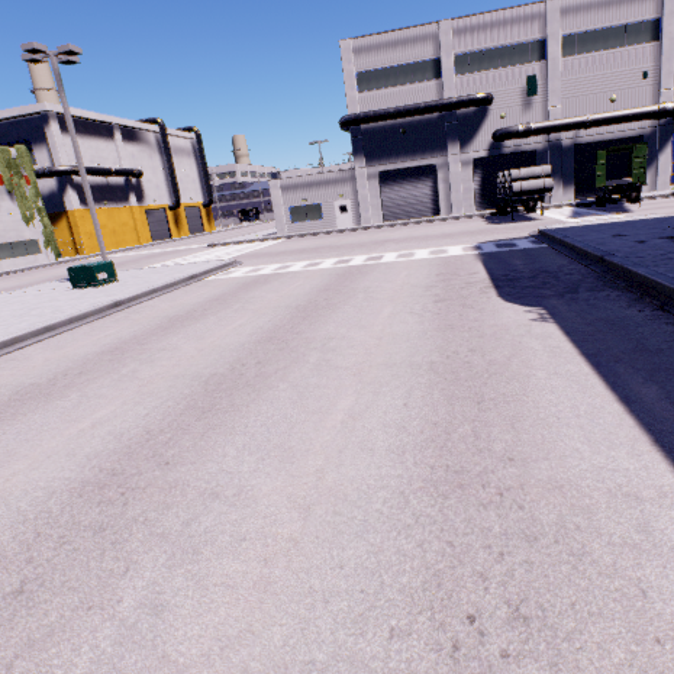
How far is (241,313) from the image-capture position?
12782mm

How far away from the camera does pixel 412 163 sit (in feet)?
127

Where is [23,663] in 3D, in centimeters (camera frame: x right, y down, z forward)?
(-202, 211, 322)

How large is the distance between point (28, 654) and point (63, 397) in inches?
222

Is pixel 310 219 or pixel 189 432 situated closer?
pixel 189 432

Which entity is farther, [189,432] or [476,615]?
[189,432]

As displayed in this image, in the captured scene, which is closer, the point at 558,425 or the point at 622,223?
the point at 558,425

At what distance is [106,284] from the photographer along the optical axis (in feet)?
69.7

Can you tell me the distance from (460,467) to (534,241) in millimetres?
16948

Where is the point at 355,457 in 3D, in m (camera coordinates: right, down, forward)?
(0.21, 1.26, 4.97)

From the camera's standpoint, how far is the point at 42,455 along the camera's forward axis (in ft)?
20.1

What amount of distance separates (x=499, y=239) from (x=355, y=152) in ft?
73.8

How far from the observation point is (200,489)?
4.84 meters

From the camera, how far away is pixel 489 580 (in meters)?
3.21

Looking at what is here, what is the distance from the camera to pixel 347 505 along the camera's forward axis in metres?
4.23

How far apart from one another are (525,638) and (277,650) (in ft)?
4.95

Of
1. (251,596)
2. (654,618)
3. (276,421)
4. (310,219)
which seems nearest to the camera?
(654,618)

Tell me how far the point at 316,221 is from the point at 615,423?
39.4 metres

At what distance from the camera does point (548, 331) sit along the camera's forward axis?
7.91 m

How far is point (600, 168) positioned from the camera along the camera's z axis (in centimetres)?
2446

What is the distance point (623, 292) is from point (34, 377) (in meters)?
12.3

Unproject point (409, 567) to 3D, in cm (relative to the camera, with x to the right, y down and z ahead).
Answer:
(54, 167, 343)

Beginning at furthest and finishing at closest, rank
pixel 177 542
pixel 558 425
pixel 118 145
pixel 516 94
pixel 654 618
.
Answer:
1. pixel 118 145
2. pixel 516 94
3. pixel 558 425
4. pixel 177 542
5. pixel 654 618
